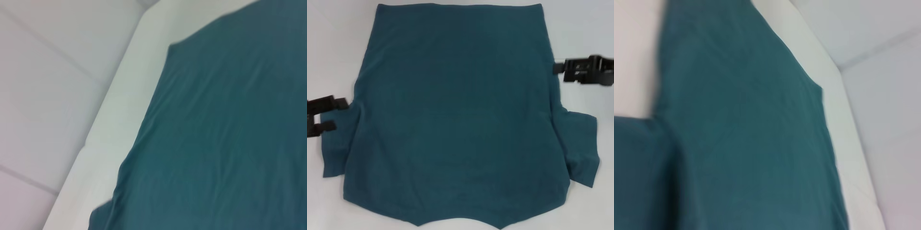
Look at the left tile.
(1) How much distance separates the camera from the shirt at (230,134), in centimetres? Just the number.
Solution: 46.7
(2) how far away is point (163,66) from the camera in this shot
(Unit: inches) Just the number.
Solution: 30.8
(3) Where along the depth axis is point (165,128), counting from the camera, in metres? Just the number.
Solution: 0.617
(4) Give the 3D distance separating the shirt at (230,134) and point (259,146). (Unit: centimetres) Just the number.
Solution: 6.3
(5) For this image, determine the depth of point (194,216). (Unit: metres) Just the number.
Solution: 0.434
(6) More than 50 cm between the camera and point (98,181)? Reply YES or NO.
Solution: YES
